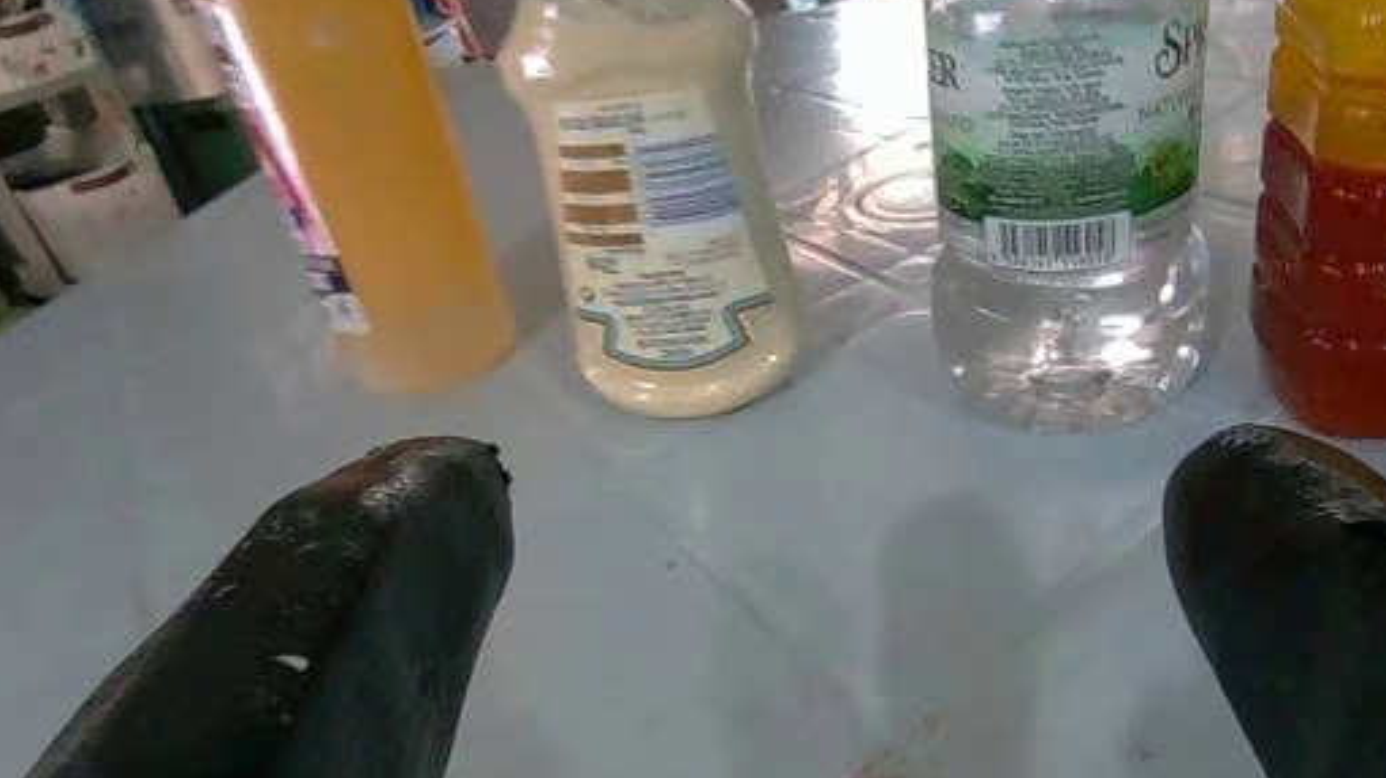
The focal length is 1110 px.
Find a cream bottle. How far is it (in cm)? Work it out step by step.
Location: (641, 136)
Edge pixels: (535, 140), (749, 88)
Size in pixels = √((749 − 535)² + (140 − 88)²) = 220 px
Actual size ≈ 5.1 cm
Distance from the camera = focal length × actual size / size in pixels = 1110 × 5.1 / 220 = 25.7 cm
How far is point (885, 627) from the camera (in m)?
0.21
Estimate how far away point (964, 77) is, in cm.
22.0
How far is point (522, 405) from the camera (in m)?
0.32
